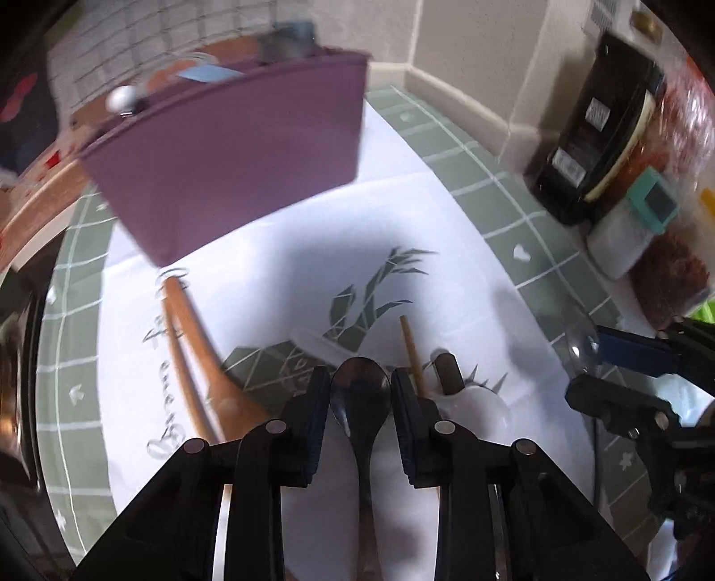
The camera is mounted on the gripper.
The image puts the point at 246,238 at a depth of 6.9 in.
The distance between the lens and the point at 331,431 is 4.8 in.
The vector from the point at 138,319 to the point at 523,420 has a length of 9.9 in.
